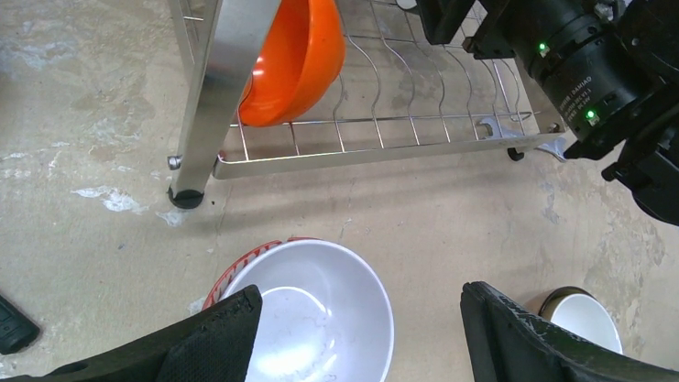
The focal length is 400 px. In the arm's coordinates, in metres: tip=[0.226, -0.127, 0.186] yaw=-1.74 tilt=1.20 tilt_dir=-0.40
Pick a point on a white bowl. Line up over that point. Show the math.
White bowl: at (319, 364)
Spot straight below the gripper: (277, 314)
Offset right in the picture ≈ 0.032 m
Offset up in the picture ≈ -0.030 m
Picture right, in the arm's axes = (cos(yaw), sin(yaw)) = (cos(-1.74), sin(-1.74)) = (-0.168, -0.986)
Picture up, in the arm's axes = (-sin(yaw), cos(yaw)) = (0.986, -0.168)
Move = offset right * picture right + offset up * picture up = 0.032 * (-0.168, -0.986) + (-0.030) * (0.986, -0.168) = (-0.035, -0.027) m
New position = tip + move = (0.226, -0.127) + (-0.035, -0.027) = (0.191, -0.154) m
Length of the move = sqrt((-0.035)^2 + (-0.027)^2) = 0.044 m
Lined up before the move (within 0.02 m)? 0.044 >= 0.02, so no
